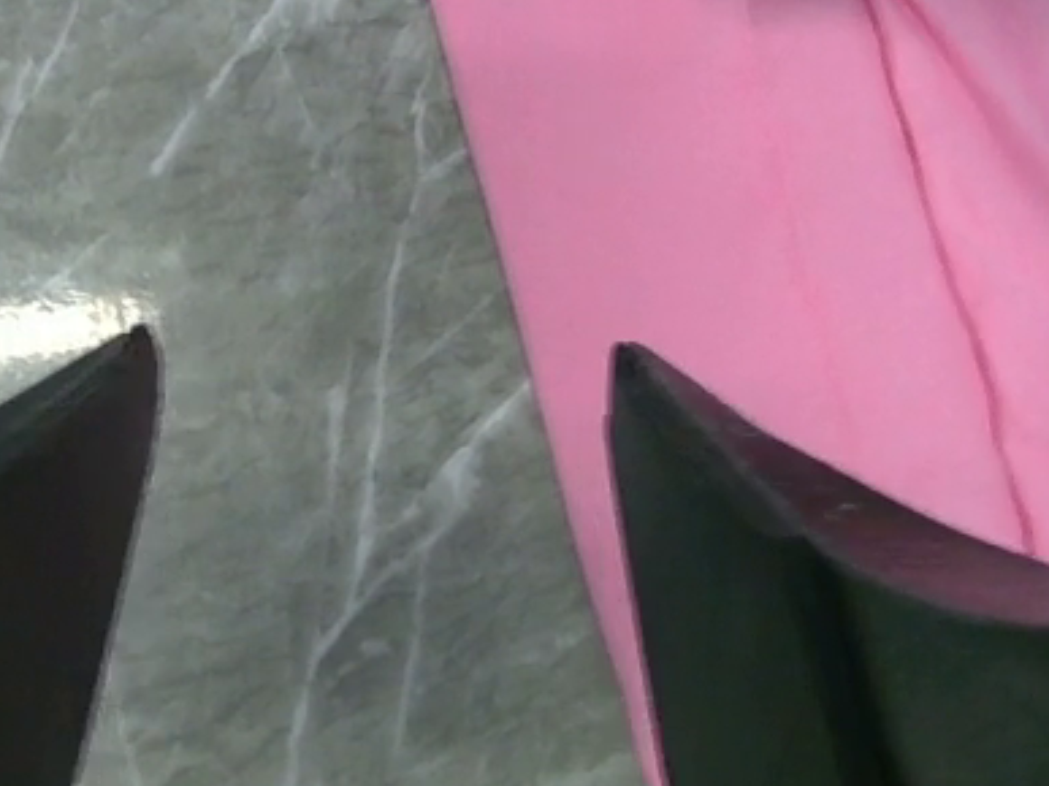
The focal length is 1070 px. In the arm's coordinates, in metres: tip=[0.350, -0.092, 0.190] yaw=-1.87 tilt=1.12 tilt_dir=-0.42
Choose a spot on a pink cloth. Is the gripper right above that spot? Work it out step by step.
Pink cloth: at (790, 128)
Spot straight below the gripper: (260, 421)
Gap right in the picture ≈ 0.179 m
Gap up in the picture ≈ 0.104 m
Picture right, in the arm's axes = (cos(yaw), sin(yaw)) = (cos(-1.87), sin(-1.87)) = (-0.295, -0.956)
Picture up, in the arm's axes = (-sin(yaw), cos(yaw)) = (0.956, -0.295)
Move = gap right * picture right + gap up * picture up = 0.179 * (-0.295, -0.956) + 0.104 * (0.956, -0.295) = (0.047, -0.202) m
Goal = tip + move = (0.350, -0.092) + (0.047, -0.202) = (0.397, -0.294) m
Distance to move = sqrt(0.047^2 + (-0.202)^2) = 0.207 m
Lined up (within 0.02 m)? 0.207 >= 0.02, so no
